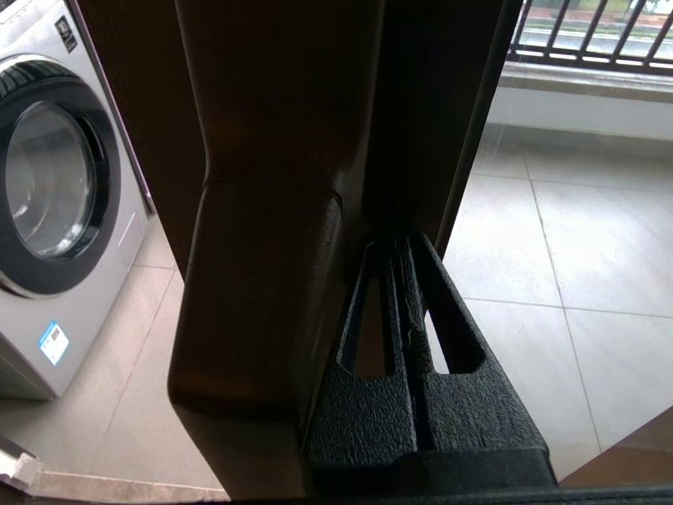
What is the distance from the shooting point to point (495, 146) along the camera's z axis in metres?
1.81

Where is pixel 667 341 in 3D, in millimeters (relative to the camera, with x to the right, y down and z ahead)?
(959, 257, 1271)

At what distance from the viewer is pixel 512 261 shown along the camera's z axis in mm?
1441

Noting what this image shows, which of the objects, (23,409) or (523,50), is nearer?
(23,409)

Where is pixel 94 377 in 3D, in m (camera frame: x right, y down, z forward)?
(-0.617, 0.319, 1.173)

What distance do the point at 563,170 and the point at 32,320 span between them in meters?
1.76

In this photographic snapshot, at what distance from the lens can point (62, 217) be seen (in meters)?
1.03

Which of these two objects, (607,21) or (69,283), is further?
(607,21)

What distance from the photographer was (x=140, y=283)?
135.6 cm

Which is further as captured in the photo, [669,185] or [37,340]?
[669,185]

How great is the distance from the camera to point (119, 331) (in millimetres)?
1255

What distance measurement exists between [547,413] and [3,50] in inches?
54.55

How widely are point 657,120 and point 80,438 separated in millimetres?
2159

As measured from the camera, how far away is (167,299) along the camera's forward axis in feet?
4.34

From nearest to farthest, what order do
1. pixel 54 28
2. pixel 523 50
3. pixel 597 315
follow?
pixel 54 28, pixel 597 315, pixel 523 50

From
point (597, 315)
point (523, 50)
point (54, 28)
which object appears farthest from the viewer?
point (523, 50)

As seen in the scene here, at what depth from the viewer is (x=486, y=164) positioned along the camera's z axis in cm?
174.3

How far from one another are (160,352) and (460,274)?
0.89 m

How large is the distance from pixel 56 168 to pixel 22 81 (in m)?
0.21

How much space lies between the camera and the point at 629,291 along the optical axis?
54.32 inches

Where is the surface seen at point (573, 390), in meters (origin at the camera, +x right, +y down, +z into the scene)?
(0.624, 0.363, 1.172)

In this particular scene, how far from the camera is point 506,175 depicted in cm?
170.6

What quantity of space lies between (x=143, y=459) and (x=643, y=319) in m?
1.41
